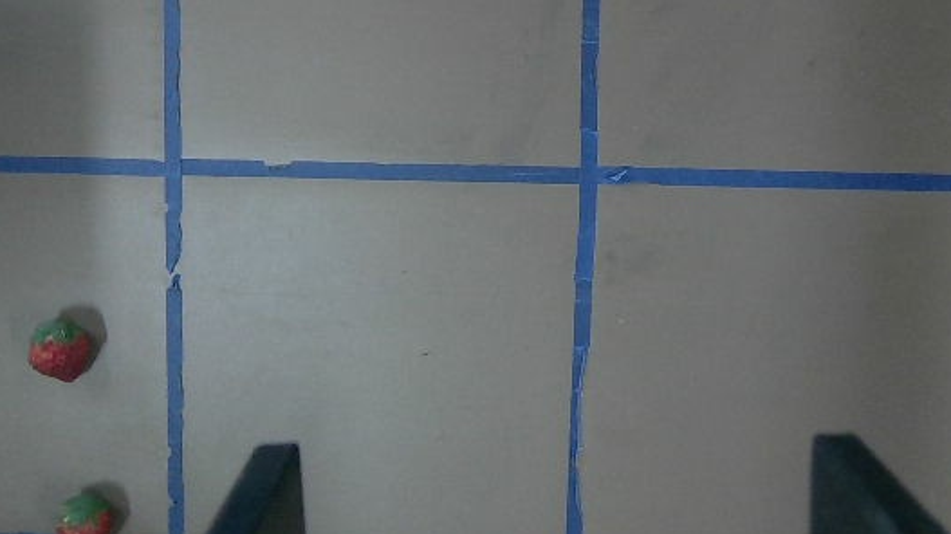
**Question:** How far must the arm move sideways so the gripper is aligned with the strawberry at [62, 349]?
**Answer:** Maybe 258 mm to the left.

**Question:** Give the along-axis distance from the fingertip plane to the strawberry at [62, 349].
**Answer:** 306 mm more.

